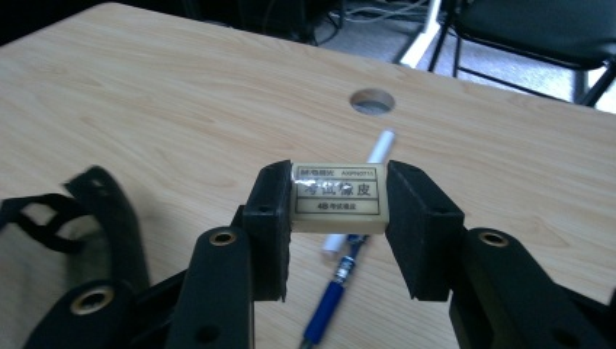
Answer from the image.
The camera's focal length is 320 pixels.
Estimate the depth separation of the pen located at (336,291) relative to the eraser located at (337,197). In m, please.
Close to 0.112 m.
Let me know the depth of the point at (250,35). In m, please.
Approximately 0.469 m.
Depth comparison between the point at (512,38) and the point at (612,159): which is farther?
The point at (512,38).
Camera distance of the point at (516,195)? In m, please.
Depth: 0.259 m.
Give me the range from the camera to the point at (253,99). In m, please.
Roughly 0.362 m from the viewpoint.
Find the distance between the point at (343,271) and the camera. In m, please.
Roughly 0.211 m.
